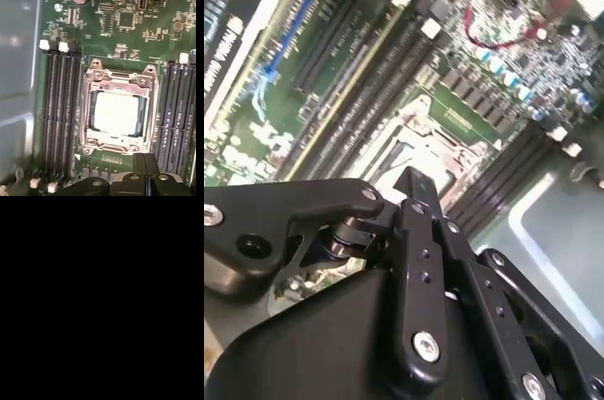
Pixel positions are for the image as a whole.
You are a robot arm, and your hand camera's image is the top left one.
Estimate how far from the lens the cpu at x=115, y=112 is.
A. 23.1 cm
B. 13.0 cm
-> A.
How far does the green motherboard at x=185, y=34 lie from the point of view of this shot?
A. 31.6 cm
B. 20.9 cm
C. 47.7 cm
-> B.
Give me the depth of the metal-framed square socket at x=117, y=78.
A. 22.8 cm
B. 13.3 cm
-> A.
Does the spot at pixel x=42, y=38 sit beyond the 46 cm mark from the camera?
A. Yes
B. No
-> B.
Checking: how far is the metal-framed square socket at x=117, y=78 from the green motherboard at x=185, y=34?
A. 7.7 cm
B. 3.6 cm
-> A.
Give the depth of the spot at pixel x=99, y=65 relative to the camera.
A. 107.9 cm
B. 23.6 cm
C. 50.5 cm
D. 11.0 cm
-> B.
